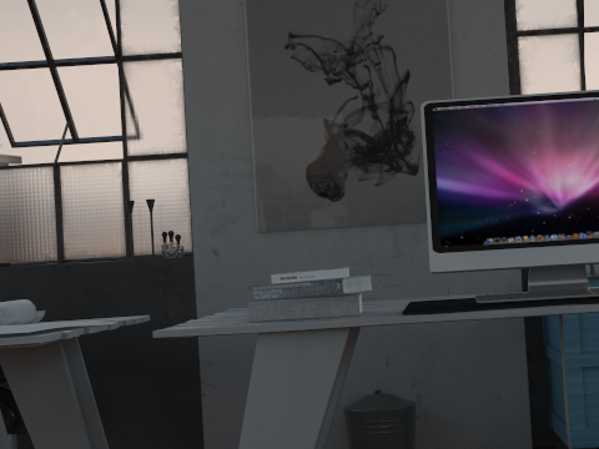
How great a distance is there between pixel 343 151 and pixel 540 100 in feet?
5.52

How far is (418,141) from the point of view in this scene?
4.56 m

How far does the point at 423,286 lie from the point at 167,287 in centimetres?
111

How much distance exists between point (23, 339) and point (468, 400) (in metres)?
2.38

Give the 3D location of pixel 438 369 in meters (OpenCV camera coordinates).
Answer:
(0.58, 0.60, 4.54)

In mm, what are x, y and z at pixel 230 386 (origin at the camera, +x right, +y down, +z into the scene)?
(-284, 670, 4627)

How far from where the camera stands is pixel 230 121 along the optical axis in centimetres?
466

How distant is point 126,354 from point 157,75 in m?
1.25

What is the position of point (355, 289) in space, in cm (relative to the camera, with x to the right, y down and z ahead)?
(14, 16, 272)

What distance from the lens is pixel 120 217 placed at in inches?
198

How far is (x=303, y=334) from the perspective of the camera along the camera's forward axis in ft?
8.56

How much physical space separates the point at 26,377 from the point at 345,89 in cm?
184

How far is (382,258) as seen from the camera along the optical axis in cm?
458

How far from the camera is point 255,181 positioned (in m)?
4.63

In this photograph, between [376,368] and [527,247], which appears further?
[376,368]

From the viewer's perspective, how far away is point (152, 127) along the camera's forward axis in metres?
5.02

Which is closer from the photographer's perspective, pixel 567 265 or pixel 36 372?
pixel 567 265

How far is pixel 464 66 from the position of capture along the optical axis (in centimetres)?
457

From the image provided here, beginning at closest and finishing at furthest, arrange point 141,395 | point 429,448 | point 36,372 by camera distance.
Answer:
1. point 36,372
2. point 429,448
3. point 141,395

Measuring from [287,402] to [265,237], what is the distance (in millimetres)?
2064

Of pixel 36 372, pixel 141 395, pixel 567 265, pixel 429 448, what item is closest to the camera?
pixel 567 265

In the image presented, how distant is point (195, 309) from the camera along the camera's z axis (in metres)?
4.82

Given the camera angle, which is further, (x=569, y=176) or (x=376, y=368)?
(x=376, y=368)
